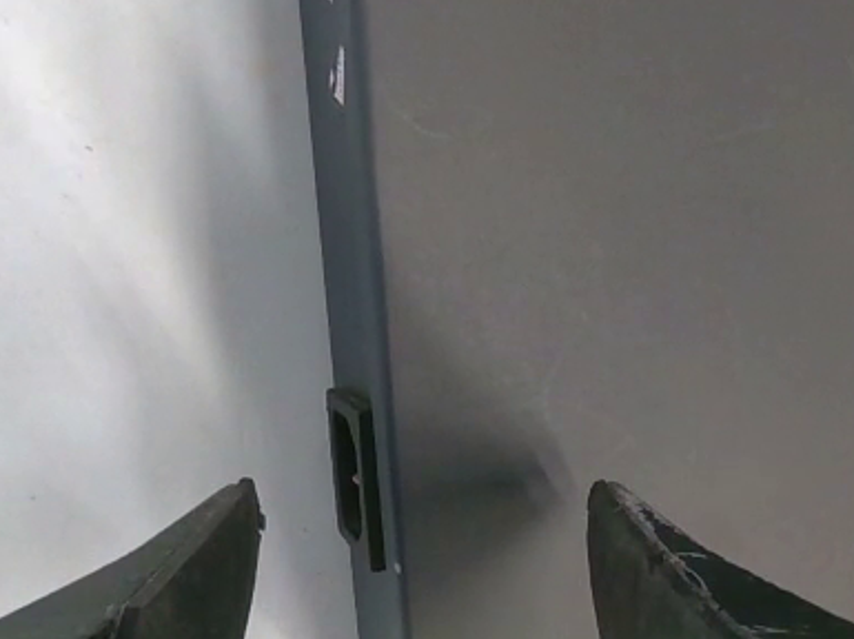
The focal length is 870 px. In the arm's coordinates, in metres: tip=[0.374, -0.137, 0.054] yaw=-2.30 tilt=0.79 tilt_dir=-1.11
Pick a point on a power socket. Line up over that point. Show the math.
Power socket: at (353, 462)
Going straight down, the gripper lands at: (418, 504)
Gap right in the picture ≈ -0.006 m
Gap up in the picture ≈ 0.004 m
Picture right, in the arm's axes = (cos(yaw), sin(yaw)) = (cos(-2.30), sin(-2.30)) = (-0.666, -0.746)
Picture up, in the arm's axes = (-sin(yaw), cos(yaw)) = (0.746, -0.666)
Move = gap right · picture right + gap up · picture up = -0.006 · (-0.666, -0.746) + 0.004 · (0.746, -0.666) = (0.007, 0.002) m
Target = tip + move = (0.374, -0.137) + (0.007, 0.002) = (0.381, -0.135) m
Length of the move = √(0.007² + 0.002²) = 0.007 m
Lined up before the move (within 0.02 m)? 0.007 < 0.02, so yes
